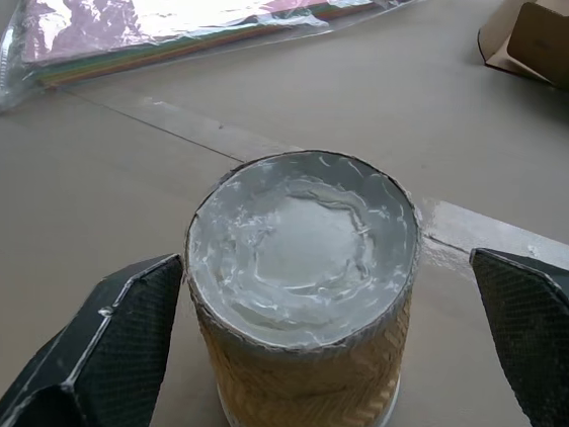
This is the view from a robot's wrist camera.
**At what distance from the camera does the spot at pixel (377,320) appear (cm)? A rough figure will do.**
8 cm.

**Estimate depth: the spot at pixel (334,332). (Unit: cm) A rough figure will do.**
8 cm.

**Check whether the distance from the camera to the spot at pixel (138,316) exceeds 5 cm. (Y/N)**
Y.

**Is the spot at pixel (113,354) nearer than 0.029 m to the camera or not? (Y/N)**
N.

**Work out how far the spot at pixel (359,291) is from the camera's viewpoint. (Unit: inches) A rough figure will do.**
3 in.

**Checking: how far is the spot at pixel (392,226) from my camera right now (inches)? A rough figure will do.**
4 in.

